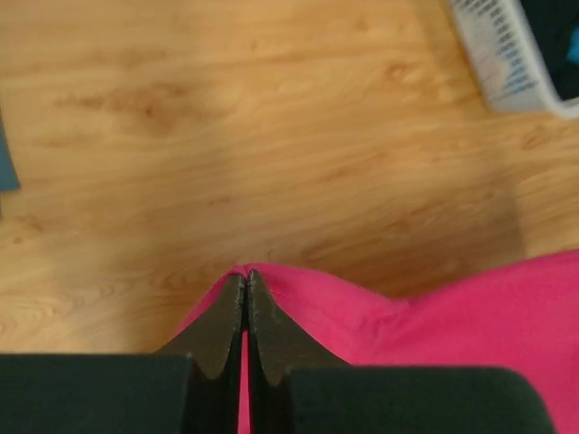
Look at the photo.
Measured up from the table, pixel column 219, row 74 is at 0 centimeters.
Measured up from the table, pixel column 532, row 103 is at 8 centimeters.
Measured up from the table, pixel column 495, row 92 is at 3 centimeters.
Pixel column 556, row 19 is 7 centimeters above the table.
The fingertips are 28 centimeters off the table.
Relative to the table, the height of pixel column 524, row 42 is 10 centimeters.
